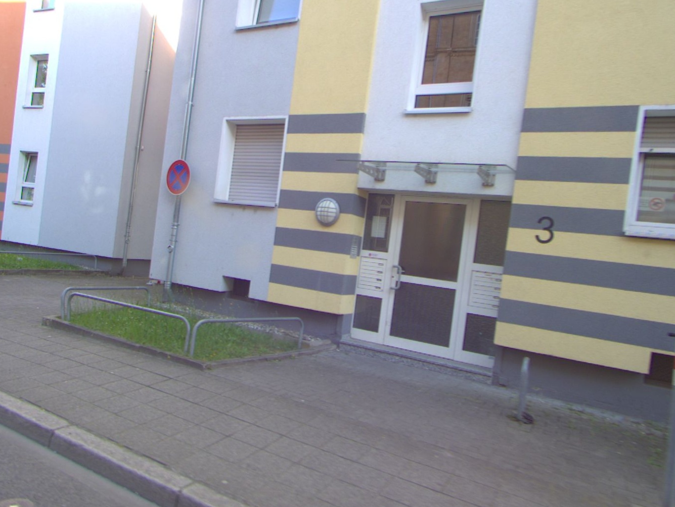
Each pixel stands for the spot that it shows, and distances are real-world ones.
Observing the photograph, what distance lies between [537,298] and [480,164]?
172cm

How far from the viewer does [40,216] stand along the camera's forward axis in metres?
13.7

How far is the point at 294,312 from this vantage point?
7.45m

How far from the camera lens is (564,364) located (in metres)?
5.87

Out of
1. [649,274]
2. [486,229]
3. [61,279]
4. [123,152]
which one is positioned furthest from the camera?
[123,152]

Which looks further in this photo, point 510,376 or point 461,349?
point 461,349

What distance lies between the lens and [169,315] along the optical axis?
6534mm

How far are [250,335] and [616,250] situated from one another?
4.54 meters

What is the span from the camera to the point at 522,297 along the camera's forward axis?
5.95m

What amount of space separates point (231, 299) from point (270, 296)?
0.95 meters

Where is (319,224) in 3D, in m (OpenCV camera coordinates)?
(-0.27, -0.41, 7.14)

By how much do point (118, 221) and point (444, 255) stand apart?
8.45 m

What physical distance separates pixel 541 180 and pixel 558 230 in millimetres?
595

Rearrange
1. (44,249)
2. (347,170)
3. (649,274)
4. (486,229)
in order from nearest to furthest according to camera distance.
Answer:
(649,274) → (486,229) → (347,170) → (44,249)

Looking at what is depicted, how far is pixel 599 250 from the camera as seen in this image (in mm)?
5680

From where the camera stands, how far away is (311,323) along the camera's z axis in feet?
24.0

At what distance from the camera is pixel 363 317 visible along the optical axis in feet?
24.2

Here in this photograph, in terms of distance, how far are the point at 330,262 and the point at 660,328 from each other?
13.0ft

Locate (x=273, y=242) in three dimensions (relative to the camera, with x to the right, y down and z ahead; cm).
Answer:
(-100, -17, 753)

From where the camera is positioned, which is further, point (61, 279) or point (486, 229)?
point (61, 279)

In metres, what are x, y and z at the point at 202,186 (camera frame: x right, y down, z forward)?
(-2.31, -1.10, 8.21)

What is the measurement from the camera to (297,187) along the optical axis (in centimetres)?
735

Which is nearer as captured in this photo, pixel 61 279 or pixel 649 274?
pixel 649 274
